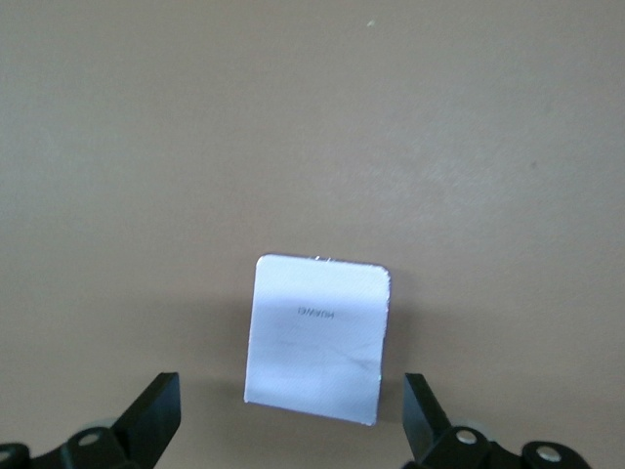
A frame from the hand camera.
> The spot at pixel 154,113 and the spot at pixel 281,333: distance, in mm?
Roughly 155 mm.
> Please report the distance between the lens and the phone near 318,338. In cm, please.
I'd estimate 20.3 cm.
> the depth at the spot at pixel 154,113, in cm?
About 23.3 cm from the camera.
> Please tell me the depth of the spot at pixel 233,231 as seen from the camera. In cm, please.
About 22.5 cm.
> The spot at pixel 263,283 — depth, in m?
The camera is 0.207 m from the spot at pixel 263,283.
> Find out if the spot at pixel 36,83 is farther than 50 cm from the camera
no
